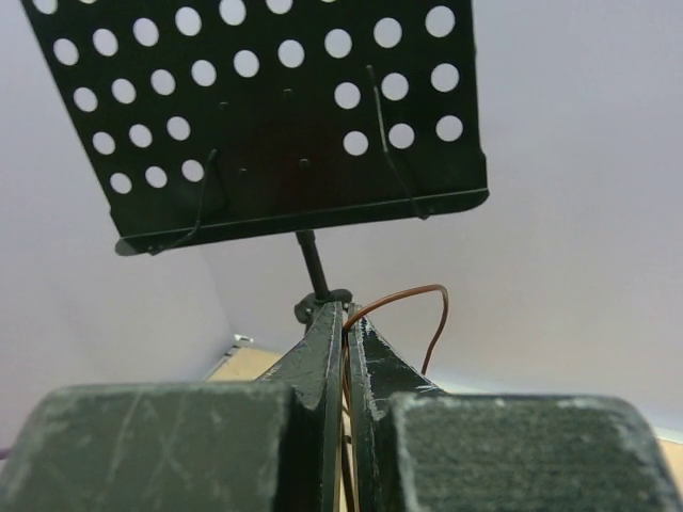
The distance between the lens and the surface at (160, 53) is 38.1cm.
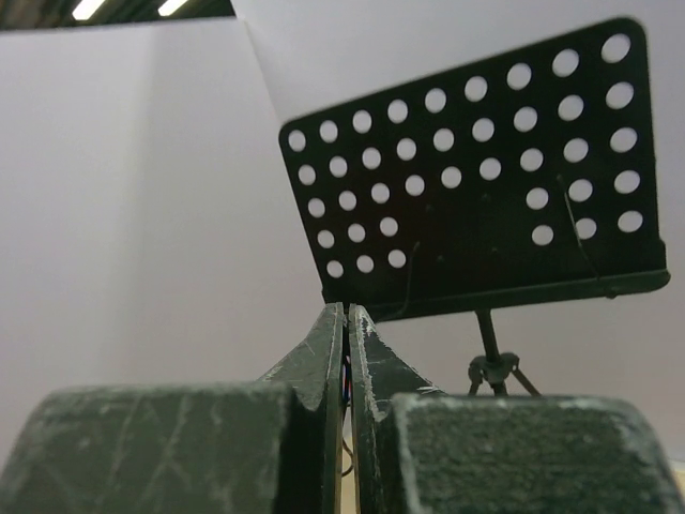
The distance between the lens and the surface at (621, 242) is 44.5cm.
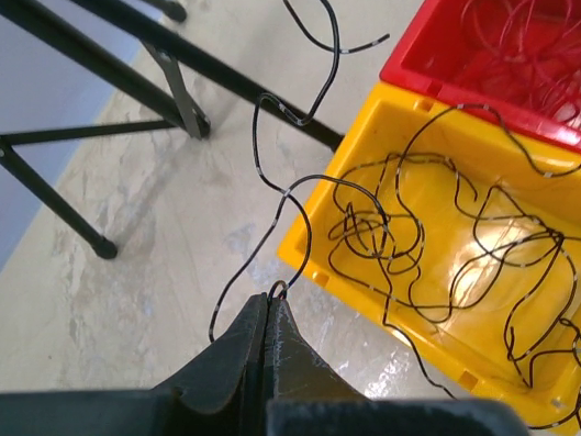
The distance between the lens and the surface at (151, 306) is 38.5cm.
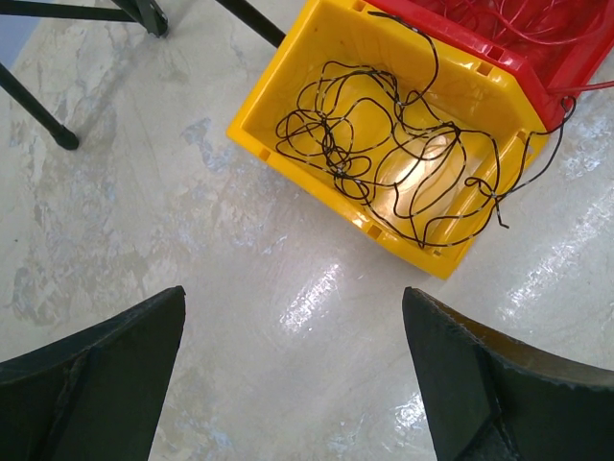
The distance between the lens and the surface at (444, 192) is 28.5cm.
